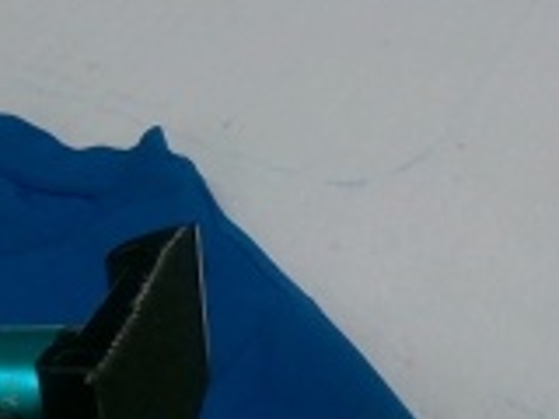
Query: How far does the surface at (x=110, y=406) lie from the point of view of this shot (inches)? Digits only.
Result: 2.9
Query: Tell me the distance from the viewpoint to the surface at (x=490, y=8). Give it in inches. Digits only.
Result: 12.6
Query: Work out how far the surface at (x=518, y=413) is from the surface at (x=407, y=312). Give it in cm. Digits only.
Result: 4.4
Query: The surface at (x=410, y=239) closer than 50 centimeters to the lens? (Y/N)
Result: Y
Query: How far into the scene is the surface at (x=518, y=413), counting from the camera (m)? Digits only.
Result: 0.187
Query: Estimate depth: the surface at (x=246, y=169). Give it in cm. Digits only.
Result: 27.0
